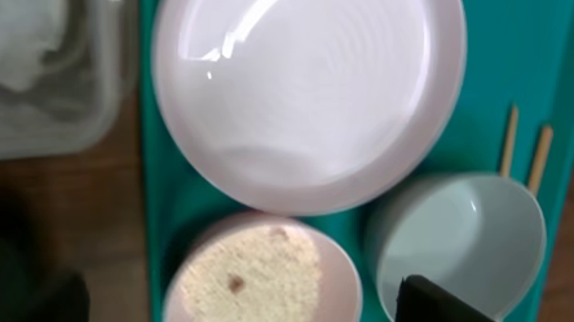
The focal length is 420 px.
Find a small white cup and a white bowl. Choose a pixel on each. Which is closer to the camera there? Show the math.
Small white cup: pixel (457, 229), depth ≈ 31.5 cm
White bowl: pixel (310, 31), depth ≈ 25.2 cm
Compare the depths: 25.2 < 31.5
Answer: white bowl
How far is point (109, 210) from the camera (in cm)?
26.5
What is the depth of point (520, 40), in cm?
28.7
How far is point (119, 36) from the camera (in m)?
0.237
